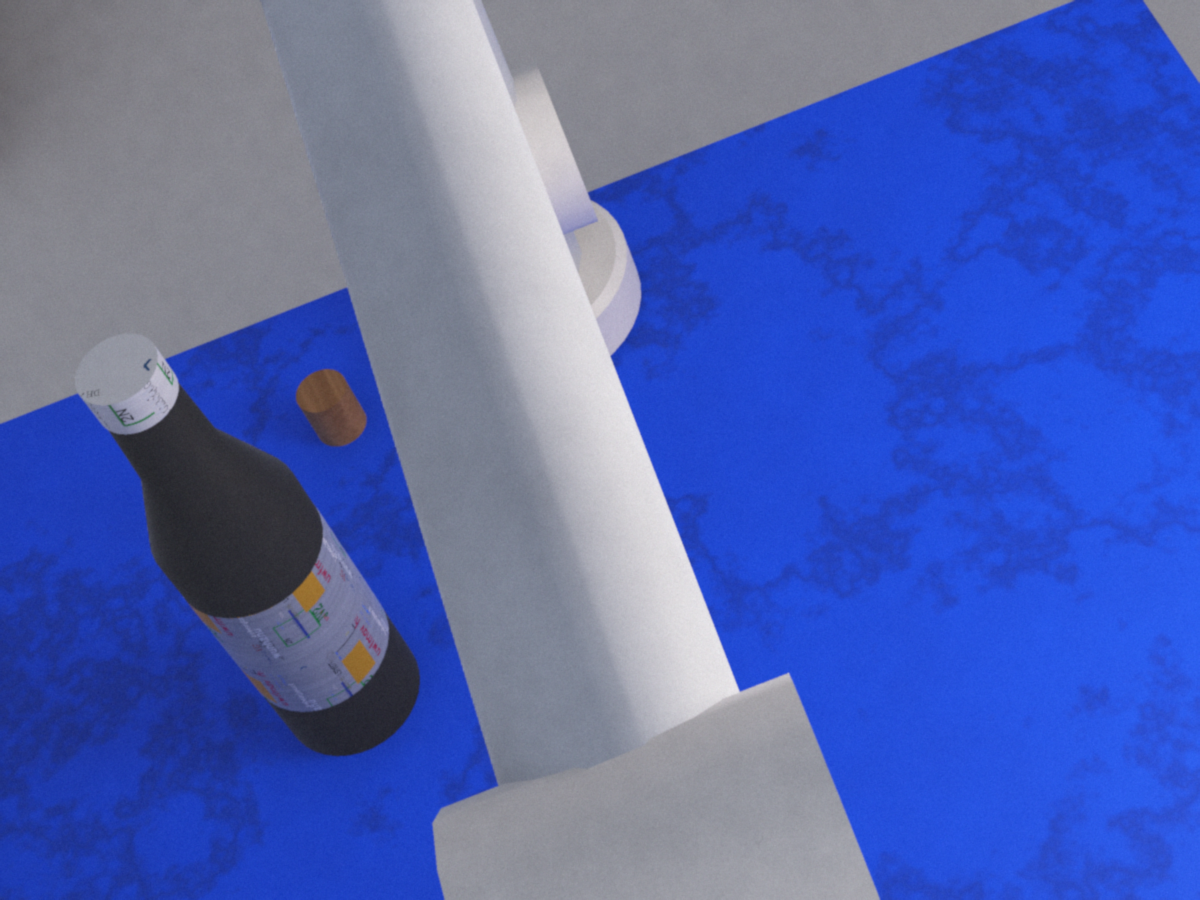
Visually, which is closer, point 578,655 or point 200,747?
point 578,655

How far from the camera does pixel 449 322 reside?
496mm

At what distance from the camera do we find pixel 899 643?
842 millimetres

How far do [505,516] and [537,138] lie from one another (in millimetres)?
433

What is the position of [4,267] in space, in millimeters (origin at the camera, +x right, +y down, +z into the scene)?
(-588, -180, 2098)

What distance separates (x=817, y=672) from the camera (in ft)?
2.771

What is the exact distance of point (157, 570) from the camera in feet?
3.149

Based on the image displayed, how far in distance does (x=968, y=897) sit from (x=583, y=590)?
377 millimetres

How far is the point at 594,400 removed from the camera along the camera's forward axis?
0.488m

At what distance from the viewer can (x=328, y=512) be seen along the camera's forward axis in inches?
37.55

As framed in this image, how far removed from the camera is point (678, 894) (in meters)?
0.405

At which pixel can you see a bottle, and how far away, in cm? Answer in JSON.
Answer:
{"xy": [254, 558], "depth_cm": 76.6}

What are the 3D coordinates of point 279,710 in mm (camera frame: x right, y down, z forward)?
(-129, 105, 857)

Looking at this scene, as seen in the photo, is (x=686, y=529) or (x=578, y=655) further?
(x=686, y=529)

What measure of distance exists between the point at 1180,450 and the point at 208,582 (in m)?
0.391

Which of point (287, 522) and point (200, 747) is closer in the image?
point (287, 522)

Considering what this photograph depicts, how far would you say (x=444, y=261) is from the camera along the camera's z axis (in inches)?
19.90

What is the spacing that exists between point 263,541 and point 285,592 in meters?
0.028
